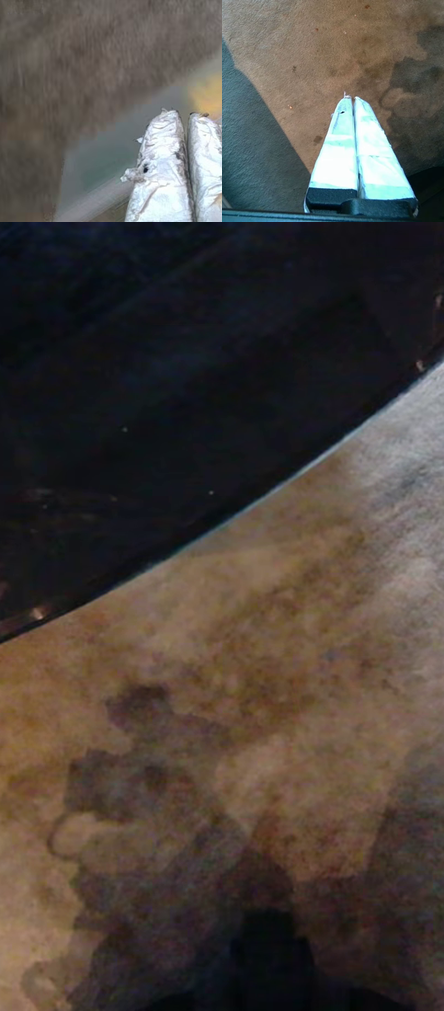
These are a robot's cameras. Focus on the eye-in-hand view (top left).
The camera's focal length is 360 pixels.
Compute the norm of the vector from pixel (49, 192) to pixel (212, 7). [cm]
about 18.4 cm
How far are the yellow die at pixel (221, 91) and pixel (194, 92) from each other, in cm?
about 2.0 cm
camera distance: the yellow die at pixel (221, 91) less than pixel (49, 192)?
yep
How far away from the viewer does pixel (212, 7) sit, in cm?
about 24.7 cm
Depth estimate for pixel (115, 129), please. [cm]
about 26.7 cm
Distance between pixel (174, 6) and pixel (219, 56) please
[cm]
about 4.8 cm
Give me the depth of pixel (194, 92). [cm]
about 24.9 cm
